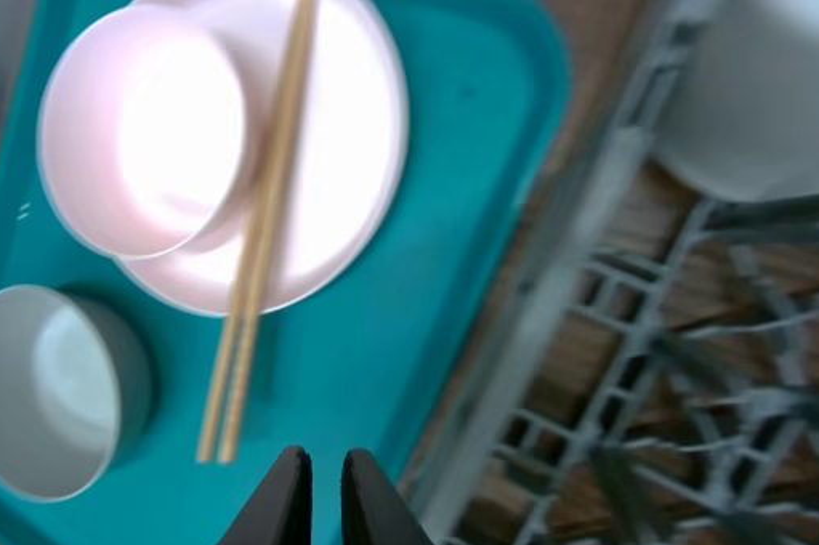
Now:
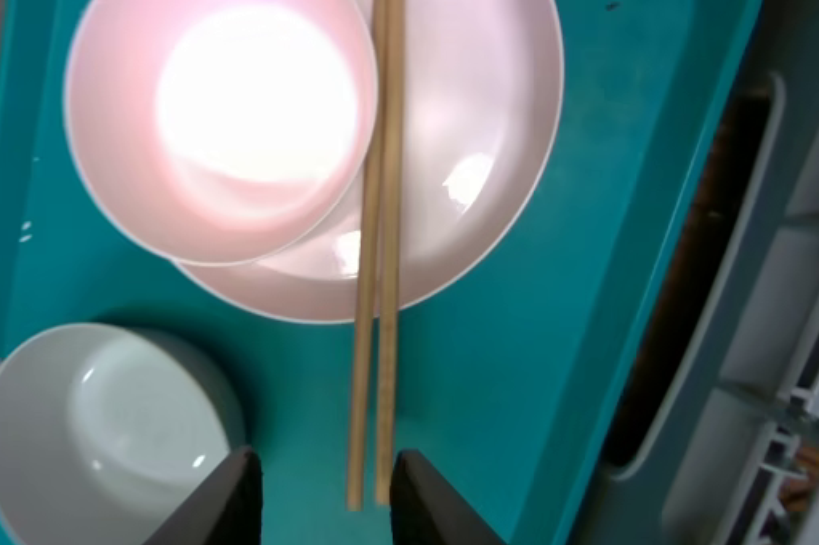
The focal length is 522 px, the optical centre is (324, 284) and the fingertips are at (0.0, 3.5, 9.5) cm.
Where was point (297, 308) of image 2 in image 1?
[196, 301]
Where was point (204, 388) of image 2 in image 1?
[110, 350]
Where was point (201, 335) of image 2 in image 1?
[130, 312]
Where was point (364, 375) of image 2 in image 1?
[226, 359]
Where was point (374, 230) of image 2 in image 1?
[250, 248]
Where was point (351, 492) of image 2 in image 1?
[203, 448]
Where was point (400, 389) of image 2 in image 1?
[256, 376]
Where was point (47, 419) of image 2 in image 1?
[10, 355]
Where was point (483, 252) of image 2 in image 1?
[328, 276]
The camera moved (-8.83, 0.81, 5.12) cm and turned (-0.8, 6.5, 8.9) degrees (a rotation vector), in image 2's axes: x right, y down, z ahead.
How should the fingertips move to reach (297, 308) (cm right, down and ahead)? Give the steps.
In image 1: (196, 301)
Lens distortion: small
Corrected for the turn = (196, 301) rotated by (0.8, -6.5, -8.9) degrees = (135, 319)
Parallax in x = 135 − 297 = -162 px
Pixels from centre = 135 − 324 = -189 px
Depth = (focal length × move right − pixels from centre × move ahead) ÷ parallax = (522 × (-8.83) − (-189) × 5.12) ÷ (-162) = (-4609.26 − (-967.68)) ÷ (-162) = -3641.58 ÷ (-162) = 22.5 cm
Right of the camera = (x − centre x) × depth ÷ focal length = (297 − 324) × 22.5 ÷ 522 = -1.2 cm
Down from the camera = (y − centre y) × depth ÷ focal length = (308 − 284) × 22.5 ÷ 522 = 1.0 cm
Offset = (right, down, depth) − fingertips = (-1.2, 1.0, 22.5) − (0.0, 3.5, 9.5) = (-1.2, -2.5, 13.0) cm
Between the fingers? no
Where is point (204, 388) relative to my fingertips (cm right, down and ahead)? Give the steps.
In image 1: (110, 350)
Lens distortion: small
Corrected for the turn = (110, 350) rotated by (0.8, -6.5, -8.9) degrees = (51, 385)
Parallax in x = 51 − 204 = -153 px
Pixels from centre = 51 − 324 = -273 px
Depth = (focal length × move right − pixels from centre × move ahead) ÷ parallax = (522 × (-8.83) − (-273) × 5.12) ÷ (-153) = (-4609.26 − (-1397.76)) ÷ (-153) = -3211.5 ÷ (-153) = 21.0 cm
Right of the camera = (x − centre x) × depth ÷ focal length = (204 − 324) × 21.0 ÷ 522 = -4.8 cm
Down from the camera = (y − centre y) × depth ÷ focal length = (388 − 284) × 21.0 ÷ 522 = 4.2 cm
Offset = (right, down, depth) − fingertips = (-4.8, 4.2, 21.0) − (0.0, 3.5, 9.5) = (-4.8, 0.7, 11.5) cm
Between the fingers? no
